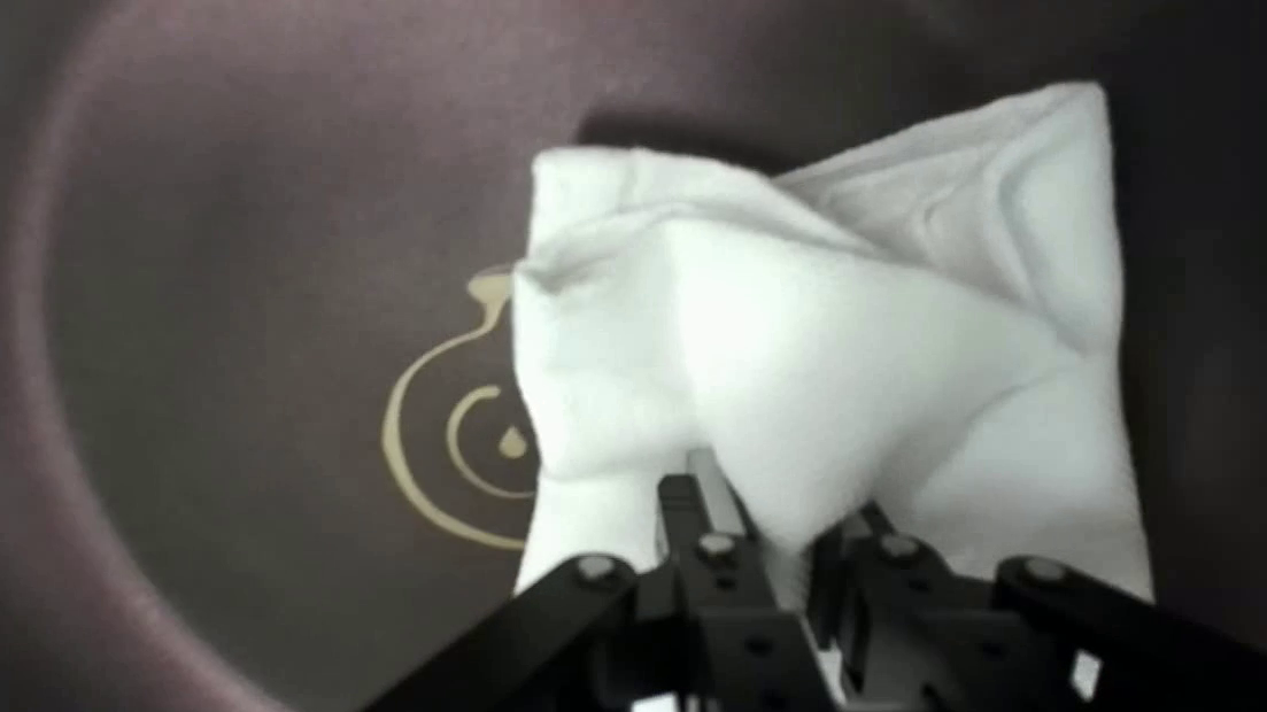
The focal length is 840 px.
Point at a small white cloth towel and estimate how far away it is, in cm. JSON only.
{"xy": [840, 319], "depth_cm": 14.7}
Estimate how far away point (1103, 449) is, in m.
0.15
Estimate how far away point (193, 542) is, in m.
0.21
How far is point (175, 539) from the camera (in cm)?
21.0
